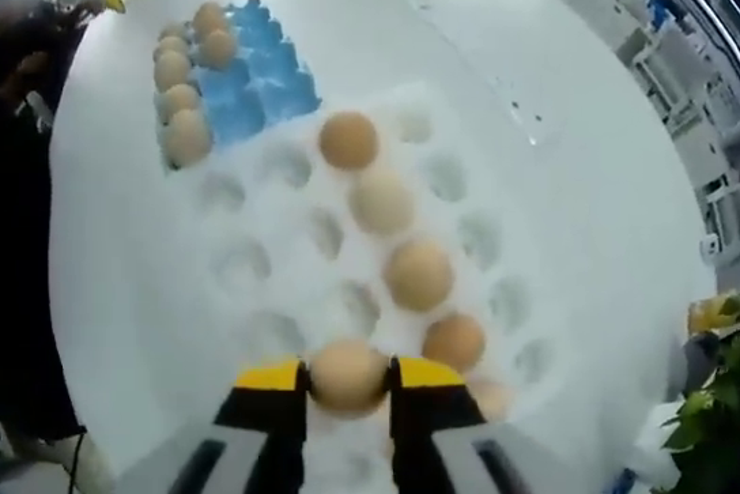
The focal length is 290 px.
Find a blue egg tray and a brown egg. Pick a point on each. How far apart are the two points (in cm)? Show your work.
Blue egg tray: at (265, 87), depth ≈ 21.1 cm
Brown egg: at (347, 138), depth ≈ 18.3 cm
Difference in the image plane ≈ 8.8 cm
Depth difference = 21.1 − 18.3 = 2.8 cm
Straight-line distance = √(difference in the image plane² + depth difference²) = √(8.8² + 2.8²) = 9.2 cm
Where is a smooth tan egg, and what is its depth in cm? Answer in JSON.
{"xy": [347, 372], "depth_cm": 9.4}
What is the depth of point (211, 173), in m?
0.19
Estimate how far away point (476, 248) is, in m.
0.19
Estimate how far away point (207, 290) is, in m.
0.17
